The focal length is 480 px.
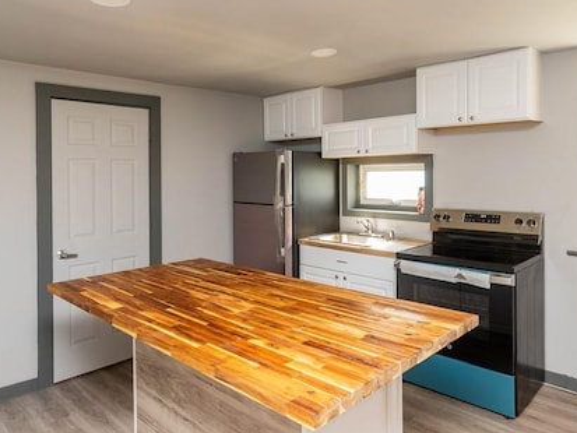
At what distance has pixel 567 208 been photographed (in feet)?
10.2

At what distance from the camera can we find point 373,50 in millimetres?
3074

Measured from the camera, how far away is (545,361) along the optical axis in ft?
10.7

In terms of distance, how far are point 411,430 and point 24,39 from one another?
314 centimetres

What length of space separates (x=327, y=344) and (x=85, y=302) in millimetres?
1175

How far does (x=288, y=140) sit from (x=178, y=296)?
2.76 meters

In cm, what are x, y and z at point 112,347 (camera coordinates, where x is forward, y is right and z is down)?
(382, -139, 104)

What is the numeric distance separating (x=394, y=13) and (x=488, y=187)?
5.38 feet

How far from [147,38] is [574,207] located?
285 cm

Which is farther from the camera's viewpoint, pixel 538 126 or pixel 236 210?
pixel 236 210

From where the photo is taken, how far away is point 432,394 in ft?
10.4

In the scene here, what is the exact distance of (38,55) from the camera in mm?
3140

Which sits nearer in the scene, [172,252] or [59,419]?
[59,419]

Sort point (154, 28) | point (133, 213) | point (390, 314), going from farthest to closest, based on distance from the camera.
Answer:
point (133, 213)
point (154, 28)
point (390, 314)

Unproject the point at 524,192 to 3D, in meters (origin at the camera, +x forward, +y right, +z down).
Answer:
(3.30, 1.65, -0.17)

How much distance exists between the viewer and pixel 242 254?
177 inches

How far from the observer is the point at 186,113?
4238mm

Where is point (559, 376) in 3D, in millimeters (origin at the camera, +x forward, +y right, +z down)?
(3197, 1858, 1097)

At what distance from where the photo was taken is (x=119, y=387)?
3418 millimetres

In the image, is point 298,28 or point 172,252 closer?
point 298,28

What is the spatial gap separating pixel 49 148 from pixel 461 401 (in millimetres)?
3295

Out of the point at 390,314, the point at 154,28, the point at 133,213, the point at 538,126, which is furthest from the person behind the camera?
the point at 133,213

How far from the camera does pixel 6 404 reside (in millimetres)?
3200
